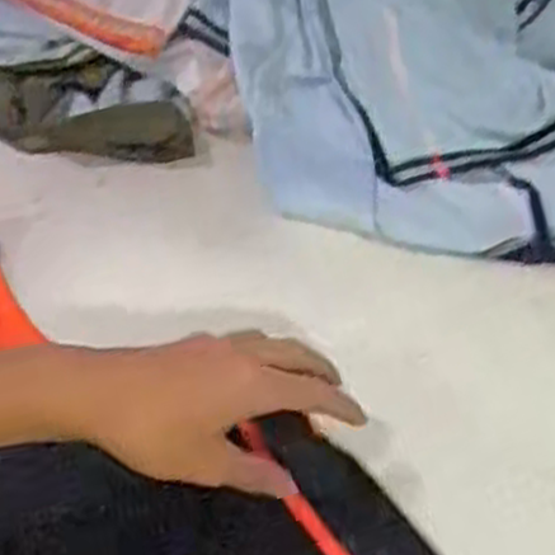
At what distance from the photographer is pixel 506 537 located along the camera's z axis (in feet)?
1.752

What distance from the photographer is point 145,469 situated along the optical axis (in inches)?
17.15

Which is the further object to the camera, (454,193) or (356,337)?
(454,193)

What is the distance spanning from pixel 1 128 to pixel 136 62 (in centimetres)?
11.3

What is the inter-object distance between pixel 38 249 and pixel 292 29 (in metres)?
0.254

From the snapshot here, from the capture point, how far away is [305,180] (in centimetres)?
69.7

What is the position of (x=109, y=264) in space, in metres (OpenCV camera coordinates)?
(-0.109, -0.008, 0.635)

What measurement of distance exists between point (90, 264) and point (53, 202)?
0.224 ft

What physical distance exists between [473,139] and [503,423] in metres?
0.237

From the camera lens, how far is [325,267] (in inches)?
25.48

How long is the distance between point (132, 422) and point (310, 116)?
1.211 feet

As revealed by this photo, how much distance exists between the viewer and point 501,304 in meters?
0.659

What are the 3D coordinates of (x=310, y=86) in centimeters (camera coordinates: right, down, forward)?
(2.2, -13.9, 74.1)

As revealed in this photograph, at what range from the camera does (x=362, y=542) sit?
0.502 m

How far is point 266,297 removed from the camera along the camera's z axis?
2.032 ft

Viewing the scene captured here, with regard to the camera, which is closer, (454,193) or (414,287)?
(414,287)

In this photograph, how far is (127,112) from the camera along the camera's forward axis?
0.695 meters

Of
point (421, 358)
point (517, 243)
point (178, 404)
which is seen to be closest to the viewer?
point (178, 404)

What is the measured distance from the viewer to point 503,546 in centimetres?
53.0

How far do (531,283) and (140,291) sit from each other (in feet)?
0.840

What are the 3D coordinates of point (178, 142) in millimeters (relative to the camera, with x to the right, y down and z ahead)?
(-71, -96, 709)

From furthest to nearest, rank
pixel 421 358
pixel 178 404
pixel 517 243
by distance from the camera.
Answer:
pixel 517 243
pixel 421 358
pixel 178 404

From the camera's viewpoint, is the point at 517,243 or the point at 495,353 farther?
the point at 517,243
